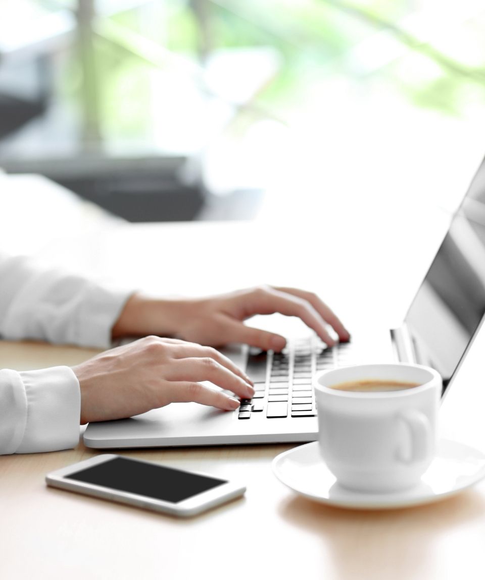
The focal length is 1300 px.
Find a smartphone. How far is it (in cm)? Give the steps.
Location: (144, 484)
Endpoints: (47, 474), (242, 494)
Apparent size = sqrt((242 - 47)^2 + (494 - 474)^2) = 196 px
True size ≈ 13.1 cm
Distance from the camera = focal length * true size / apparent size = 1300 * 13.1 / 196 = 86.9 cm
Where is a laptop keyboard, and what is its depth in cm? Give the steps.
Location: (290, 378)
Endpoints: (236, 412), (350, 343)
Apparent size = sqrt((350 - 236)^2 + (412 - 343)^2) = 133 px
True size ≈ 11.2 cm
Distance from the camera = focal length * true size / apparent size = 1300 * 11.2 / 133 = 109.5 cm
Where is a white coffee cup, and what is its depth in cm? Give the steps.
Location: (377, 425)
Endpoints: (355, 488), (399, 363)
Apparent size = sqrt((399 - 355)^2 + (488 - 363)^2) = 133 px
True size ≈ 8.3 cm
Distance from the camera = focal length * true size / apparent size = 1300 * 8.3 / 133 = 81.1 cm
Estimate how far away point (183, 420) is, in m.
0.976
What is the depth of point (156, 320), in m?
1.256
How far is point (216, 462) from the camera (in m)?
0.912
